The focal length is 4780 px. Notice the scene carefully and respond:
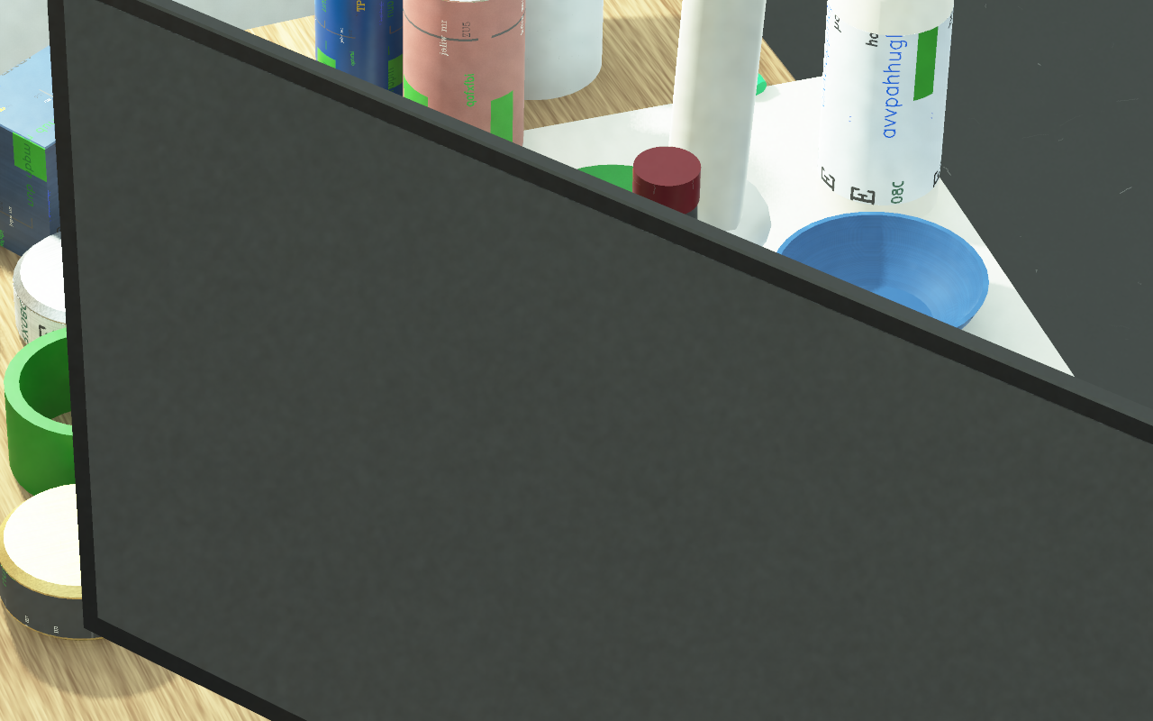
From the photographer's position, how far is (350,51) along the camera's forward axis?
2.616 meters

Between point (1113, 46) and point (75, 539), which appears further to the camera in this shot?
point (1113, 46)

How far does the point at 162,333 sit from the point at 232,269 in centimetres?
6.3

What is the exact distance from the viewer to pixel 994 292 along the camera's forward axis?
8.320 ft

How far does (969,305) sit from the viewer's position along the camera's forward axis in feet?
8.174

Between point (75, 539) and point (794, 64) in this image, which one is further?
point (794, 64)

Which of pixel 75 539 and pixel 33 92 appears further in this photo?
pixel 33 92

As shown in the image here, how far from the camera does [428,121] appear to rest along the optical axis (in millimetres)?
1811

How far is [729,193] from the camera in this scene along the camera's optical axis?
7.775ft

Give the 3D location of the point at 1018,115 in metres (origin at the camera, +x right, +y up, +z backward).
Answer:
(0.385, 0.213, -4.157)

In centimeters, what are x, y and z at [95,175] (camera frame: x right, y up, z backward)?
(-19.6, 7.5, -194.2)

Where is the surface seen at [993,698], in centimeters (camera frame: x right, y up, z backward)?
(15.6, -12.7, -179.4)

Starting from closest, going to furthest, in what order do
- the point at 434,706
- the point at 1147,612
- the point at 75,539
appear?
the point at 1147,612 → the point at 434,706 → the point at 75,539

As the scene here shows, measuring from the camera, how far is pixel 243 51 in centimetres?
185.1

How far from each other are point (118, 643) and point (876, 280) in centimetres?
58.7

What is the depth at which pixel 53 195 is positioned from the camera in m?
2.505

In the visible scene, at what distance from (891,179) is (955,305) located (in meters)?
0.092

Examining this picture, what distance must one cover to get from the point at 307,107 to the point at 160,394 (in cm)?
19.6

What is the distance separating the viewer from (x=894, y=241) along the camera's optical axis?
2535 millimetres

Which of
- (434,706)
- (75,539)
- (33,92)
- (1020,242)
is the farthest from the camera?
(1020,242)

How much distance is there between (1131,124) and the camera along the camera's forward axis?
4.150 m

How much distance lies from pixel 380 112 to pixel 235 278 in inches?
5.26

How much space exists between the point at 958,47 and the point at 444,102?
1720mm
